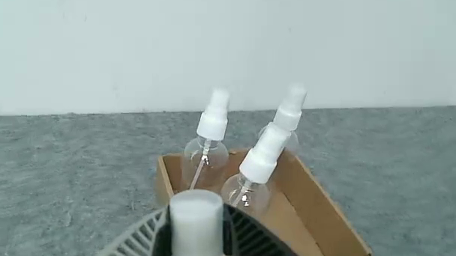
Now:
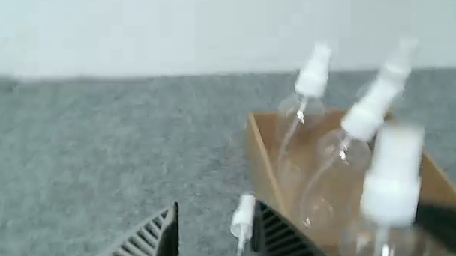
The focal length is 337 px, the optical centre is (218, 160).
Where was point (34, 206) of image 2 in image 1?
out of view
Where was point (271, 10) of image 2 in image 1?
[181, 53]
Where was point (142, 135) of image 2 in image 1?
[43, 180]
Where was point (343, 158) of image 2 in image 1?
[244, 200]
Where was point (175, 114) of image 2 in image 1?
[82, 157]
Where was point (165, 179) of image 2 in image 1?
[68, 229]
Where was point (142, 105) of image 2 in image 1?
[45, 148]
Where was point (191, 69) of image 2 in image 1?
[102, 108]
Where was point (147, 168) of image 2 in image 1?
[47, 219]
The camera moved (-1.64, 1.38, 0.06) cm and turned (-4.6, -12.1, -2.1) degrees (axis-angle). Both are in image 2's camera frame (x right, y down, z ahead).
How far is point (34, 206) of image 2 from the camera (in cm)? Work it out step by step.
Same point in image 1: out of view, so can't triangulate
Depth ≈ 29.1 cm
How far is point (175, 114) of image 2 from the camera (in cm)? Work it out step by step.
Same point in image 1: (82, 157)
Lens distortion: small
Corrected for the turn = (82, 157) rotated by (4.6, 12.1, 2.1) degrees = (160, 127)
Disparity in x = 160 − 175 = -15 px
Pixels from centre = 160 − 218 = -58 px
Depth = (focal length × move right − pixels from centre × move ahead) / disparity = (337 × (-1.64) − (-58) × 0.06) / (-15) = (-552.68 − (-3.48)) / (-15) = -549.2 / (-15) = 36.6 cm
